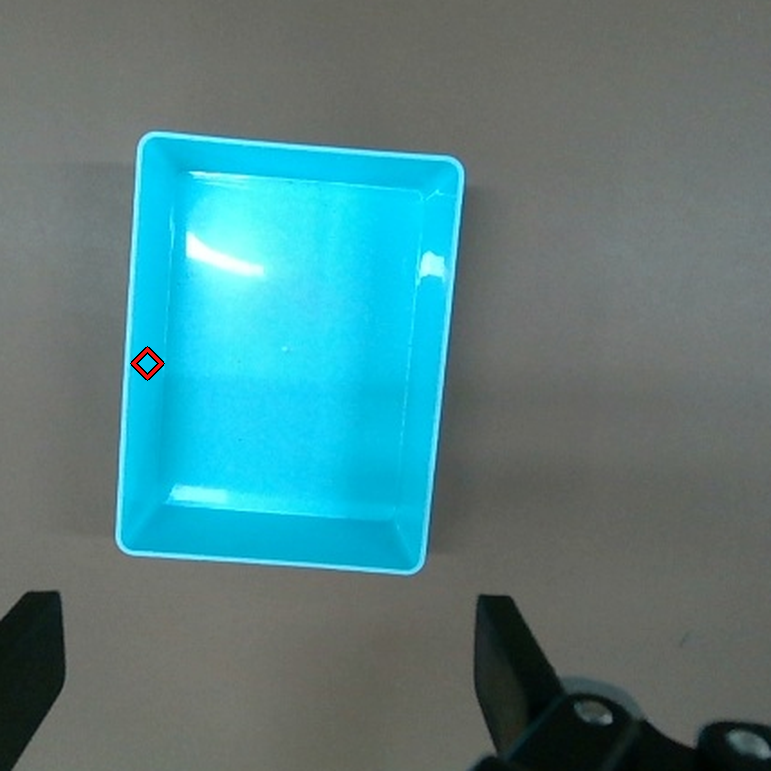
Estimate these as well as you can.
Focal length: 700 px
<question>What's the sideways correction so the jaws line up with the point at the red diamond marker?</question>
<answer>Left 5.0 inches.</answer>
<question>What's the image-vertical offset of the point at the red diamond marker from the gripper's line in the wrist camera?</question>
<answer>Up 1.2 inches.</answer>
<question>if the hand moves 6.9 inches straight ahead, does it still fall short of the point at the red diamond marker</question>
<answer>Yep.</answer>
